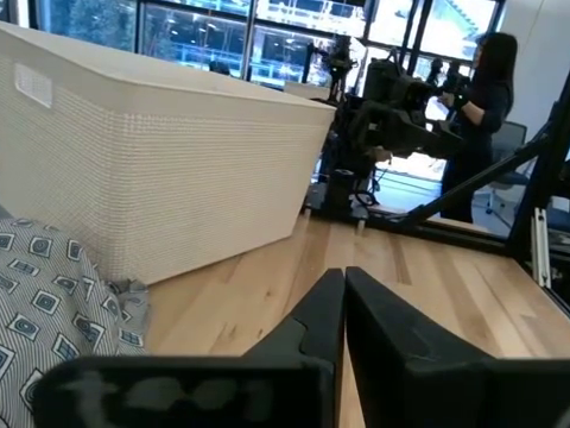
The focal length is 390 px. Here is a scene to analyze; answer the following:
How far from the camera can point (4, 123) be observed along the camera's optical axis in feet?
1.44

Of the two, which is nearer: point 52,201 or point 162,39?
point 52,201

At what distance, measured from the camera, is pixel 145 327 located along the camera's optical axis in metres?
0.36

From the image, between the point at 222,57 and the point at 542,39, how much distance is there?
3.07 meters

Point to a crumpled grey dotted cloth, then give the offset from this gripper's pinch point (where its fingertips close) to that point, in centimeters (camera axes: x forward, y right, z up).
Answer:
(2,309), offset (13.5, -18.8, -3.8)

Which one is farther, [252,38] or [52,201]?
[252,38]

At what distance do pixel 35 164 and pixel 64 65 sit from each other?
0.421 ft

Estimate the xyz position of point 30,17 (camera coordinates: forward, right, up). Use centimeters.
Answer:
(378.0, -238.0, 184.6)

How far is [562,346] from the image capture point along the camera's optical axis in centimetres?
45.4

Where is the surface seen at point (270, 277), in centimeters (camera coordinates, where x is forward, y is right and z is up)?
(50.5, -1.8, -8.3)

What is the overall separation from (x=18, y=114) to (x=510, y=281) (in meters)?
0.72

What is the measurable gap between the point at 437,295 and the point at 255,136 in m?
0.34

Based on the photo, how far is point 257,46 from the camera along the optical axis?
4001 mm

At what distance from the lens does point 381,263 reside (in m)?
0.61

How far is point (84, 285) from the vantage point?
0.963ft

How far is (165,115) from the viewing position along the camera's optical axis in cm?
34.4

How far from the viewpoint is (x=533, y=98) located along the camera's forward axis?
3.35 metres

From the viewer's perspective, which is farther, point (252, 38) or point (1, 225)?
point (252, 38)
